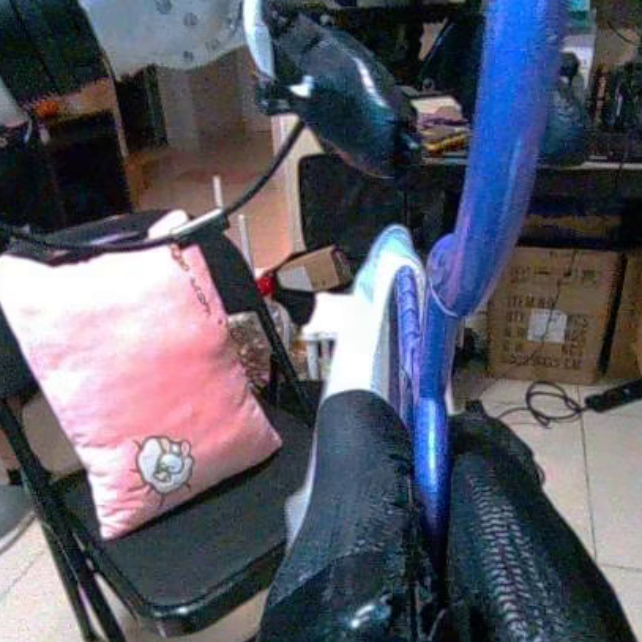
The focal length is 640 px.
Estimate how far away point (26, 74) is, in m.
0.258
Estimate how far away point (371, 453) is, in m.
0.077
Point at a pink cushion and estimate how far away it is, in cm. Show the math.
Location: (134, 396)
Edge pixels: (48, 403), (227, 325)
Size in pixels = sqrt((227 - 48)^2 + (403 - 325)^2) = 195 px
Physical size ≈ 25.1 cm
Distance = focal length * physical size / size in pixels = 640 * 25.1 / 195 = 82.4 cm
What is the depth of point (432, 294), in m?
0.071
